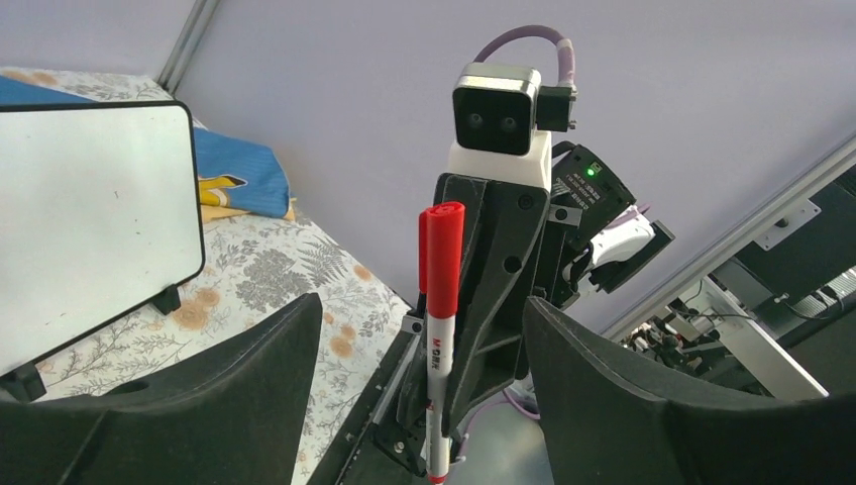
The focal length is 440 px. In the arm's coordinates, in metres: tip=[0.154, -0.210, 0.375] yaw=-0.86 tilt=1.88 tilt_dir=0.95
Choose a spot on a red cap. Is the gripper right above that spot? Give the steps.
Red cap: at (444, 216)
Spot straight below the gripper: (423, 301)
Gap right in the picture ≈ -0.013 m, after correcting for the viewing angle (in raw pixels, the point is right of the landing spot)
Gap up in the picture ≈ -0.002 m
Picture right, in the arm's axes = (cos(yaw), sin(yaw)) = (cos(-0.86), sin(-0.86)) = (0.652, -0.758)
Picture up, in the arm's axes = (-sin(yaw), cos(yaw)) = (0.758, 0.652)
Move = gap right * picture right + gap up * picture up = -0.013 * (0.652, -0.758) + (-0.002) * (0.758, 0.652) = (-0.010, 0.009) m
New position = tip + move = (0.154, -0.210) + (-0.010, 0.009) = (0.144, -0.201) m
Length of the move = sqrt((-0.010)^2 + 0.009^2) = 0.013 m
Lined up (within 0.02 m)? 0.013 < 0.02, so yes
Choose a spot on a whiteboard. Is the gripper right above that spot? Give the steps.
Whiteboard: at (99, 199)
Spot straight below the gripper: (423, 301)
Gap right in the picture ≈ -0.205 m
Gap up in the picture ≈ 0.248 m
Picture right, in the arm's axes = (cos(yaw), sin(yaw)) = (cos(-0.86), sin(-0.86)) = (0.652, -0.758)
Picture up, in the arm's axes = (-sin(yaw), cos(yaw)) = (0.758, 0.652)
Move = gap right * picture right + gap up * picture up = -0.205 * (0.652, -0.758) + 0.248 * (0.758, 0.652) = (0.054, 0.317) m
New position = tip + move = (0.154, -0.210) + (0.054, 0.317) = (0.208, 0.107) m
Length of the move = sqrt(0.054^2 + 0.317^2) = 0.322 m
Lined up (within 0.02 m)? 0.322 >= 0.02, so no
